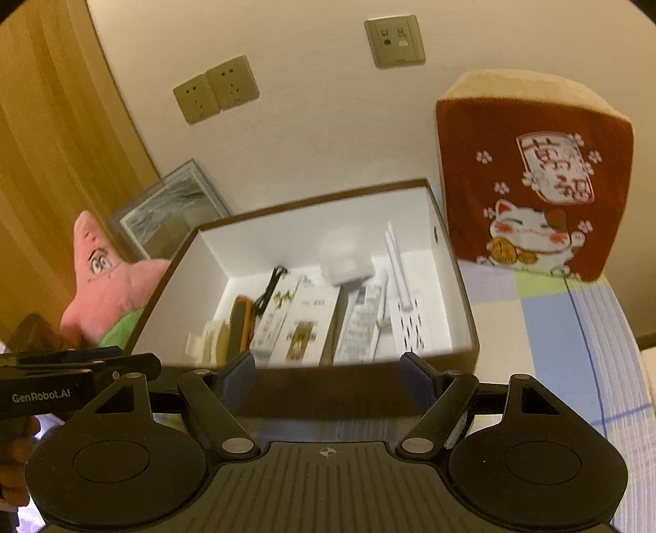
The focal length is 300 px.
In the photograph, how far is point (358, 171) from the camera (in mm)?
550

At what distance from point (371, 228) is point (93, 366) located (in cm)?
35.4

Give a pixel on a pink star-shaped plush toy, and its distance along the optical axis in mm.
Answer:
[110, 282], 370 mm

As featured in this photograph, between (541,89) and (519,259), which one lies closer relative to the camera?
(541,89)

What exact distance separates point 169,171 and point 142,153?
80 mm

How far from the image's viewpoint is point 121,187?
49.5 cm

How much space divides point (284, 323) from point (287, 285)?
0.234 ft

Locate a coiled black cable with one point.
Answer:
(269,291)

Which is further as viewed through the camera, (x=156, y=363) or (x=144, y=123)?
(x=144, y=123)

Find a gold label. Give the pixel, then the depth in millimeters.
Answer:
(308, 328), 337 millimeters

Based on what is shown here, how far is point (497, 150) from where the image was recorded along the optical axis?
0.26m

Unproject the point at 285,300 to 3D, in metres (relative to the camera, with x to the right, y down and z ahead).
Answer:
(-0.053, 0.022, 0.390)

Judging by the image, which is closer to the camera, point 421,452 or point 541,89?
point 421,452

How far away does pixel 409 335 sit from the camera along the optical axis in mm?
261

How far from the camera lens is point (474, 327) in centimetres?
19.1

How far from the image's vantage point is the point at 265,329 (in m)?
0.37

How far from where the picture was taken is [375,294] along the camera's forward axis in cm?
36.4

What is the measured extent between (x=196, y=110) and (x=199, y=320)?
404mm

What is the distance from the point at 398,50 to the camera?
14.69 inches

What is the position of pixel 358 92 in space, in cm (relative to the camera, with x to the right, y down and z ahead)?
(5.4, -32.1, 44.2)
